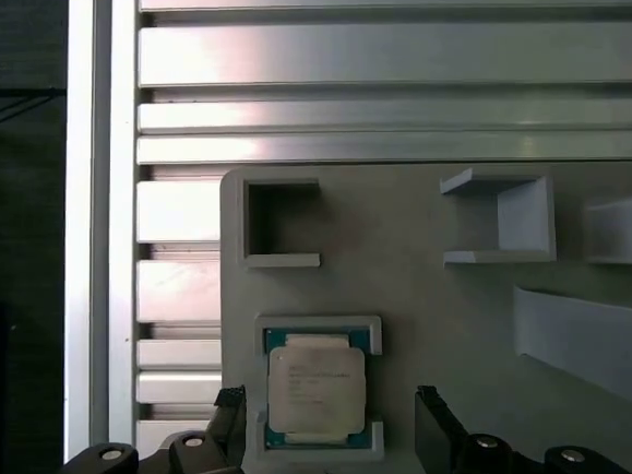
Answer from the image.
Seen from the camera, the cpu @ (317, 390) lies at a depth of 8 in.
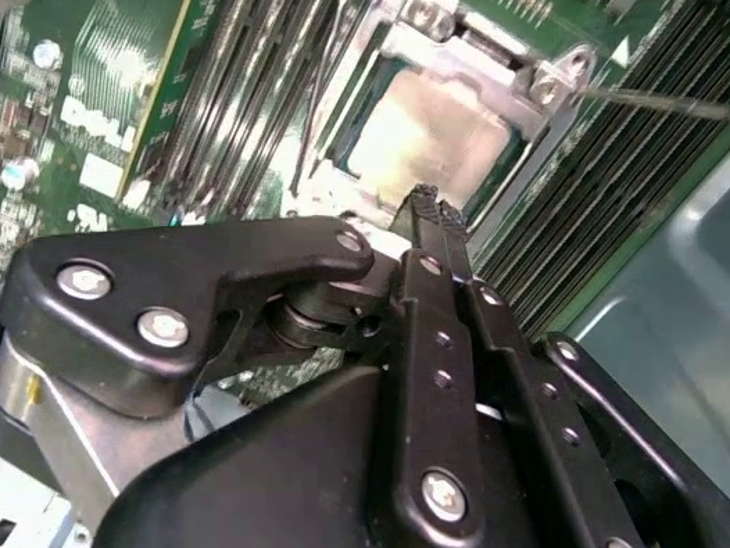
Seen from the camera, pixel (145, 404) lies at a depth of 3 in.
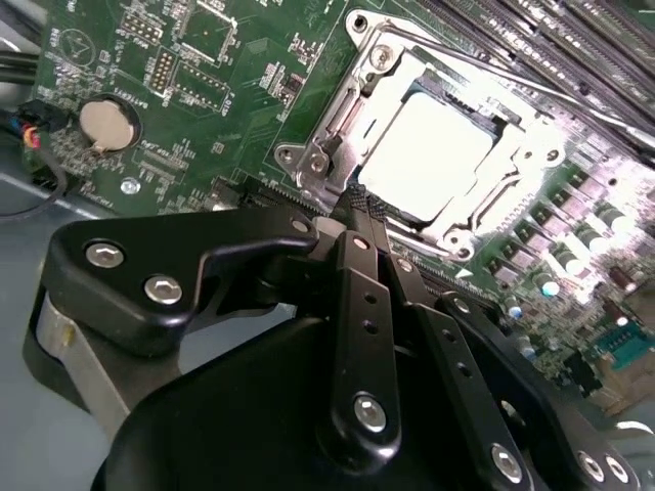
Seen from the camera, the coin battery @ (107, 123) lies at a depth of 6 in.
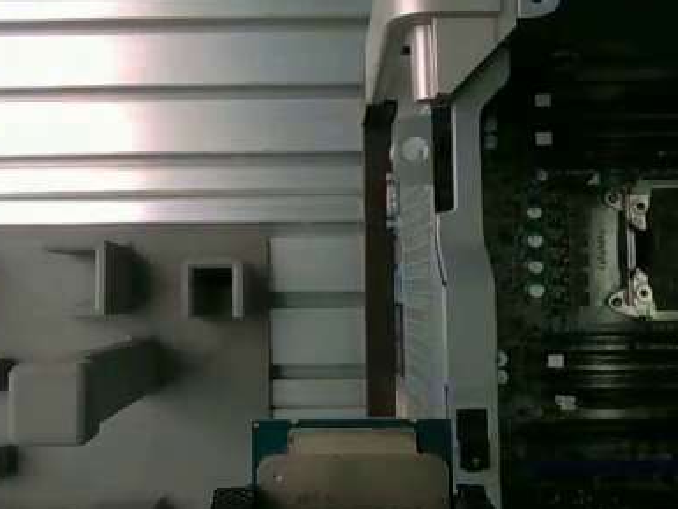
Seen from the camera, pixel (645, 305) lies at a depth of 15 in.
